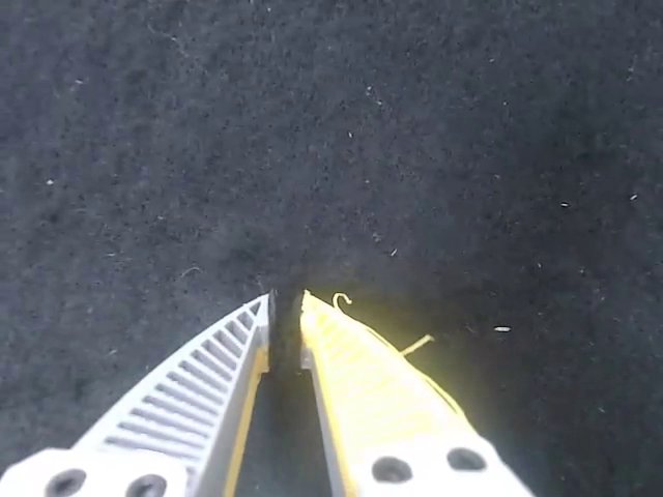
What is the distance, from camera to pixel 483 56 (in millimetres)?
136

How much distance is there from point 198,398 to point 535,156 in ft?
0.36

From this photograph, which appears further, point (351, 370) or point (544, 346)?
point (544, 346)

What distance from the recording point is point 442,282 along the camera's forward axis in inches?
5.25

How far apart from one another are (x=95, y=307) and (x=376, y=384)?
0.08m

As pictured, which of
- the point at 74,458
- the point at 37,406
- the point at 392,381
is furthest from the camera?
the point at 37,406

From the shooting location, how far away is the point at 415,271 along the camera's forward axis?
5.23 inches

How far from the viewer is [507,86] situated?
0.448 feet

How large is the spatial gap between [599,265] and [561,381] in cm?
3.5

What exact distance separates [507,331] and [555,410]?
0.087 feet

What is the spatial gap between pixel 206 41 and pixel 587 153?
11.3 centimetres

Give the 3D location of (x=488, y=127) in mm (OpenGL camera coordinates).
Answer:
(49, 33, -136)

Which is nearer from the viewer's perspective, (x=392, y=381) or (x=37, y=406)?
(x=392, y=381)

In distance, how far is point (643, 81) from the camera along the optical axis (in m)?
0.14

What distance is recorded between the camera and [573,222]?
137mm

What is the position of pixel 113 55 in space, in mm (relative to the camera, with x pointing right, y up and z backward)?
(-55, 50, -128)

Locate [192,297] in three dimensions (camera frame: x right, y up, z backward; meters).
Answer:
(-0.034, -0.015, -0.127)

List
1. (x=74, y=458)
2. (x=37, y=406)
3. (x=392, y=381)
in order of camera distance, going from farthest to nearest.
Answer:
(x=37, y=406), (x=392, y=381), (x=74, y=458)

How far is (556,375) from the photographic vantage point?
135 millimetres

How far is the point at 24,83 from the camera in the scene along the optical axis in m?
0.12

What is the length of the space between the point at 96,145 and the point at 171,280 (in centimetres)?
4.1

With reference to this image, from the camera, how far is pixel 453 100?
135 millimetres
